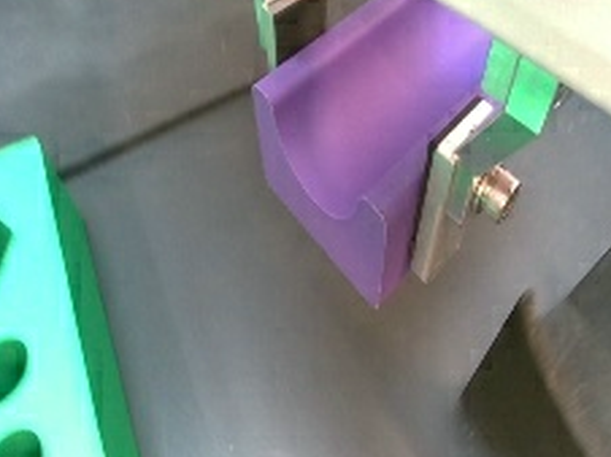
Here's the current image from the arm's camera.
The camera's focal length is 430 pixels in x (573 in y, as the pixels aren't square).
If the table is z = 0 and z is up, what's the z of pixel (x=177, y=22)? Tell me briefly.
Its height is 1.5 inches.
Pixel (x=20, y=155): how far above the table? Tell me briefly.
It's 1.9 inches up.
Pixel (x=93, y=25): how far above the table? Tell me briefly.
It's 1.9 inches up.
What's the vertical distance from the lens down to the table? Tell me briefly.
The camera is at 8.1 inches.
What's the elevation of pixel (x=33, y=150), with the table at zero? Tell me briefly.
Its height is 1.9 inches.
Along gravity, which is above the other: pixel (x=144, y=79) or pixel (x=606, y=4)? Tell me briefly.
It's pixel (x=606, y=4).
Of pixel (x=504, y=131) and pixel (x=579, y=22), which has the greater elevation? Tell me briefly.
Pixel (x=579, y=22) is higher.
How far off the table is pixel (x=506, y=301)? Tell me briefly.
It's 0.0 inches up.
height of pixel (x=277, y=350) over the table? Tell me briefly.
It's 0.0 inches up.
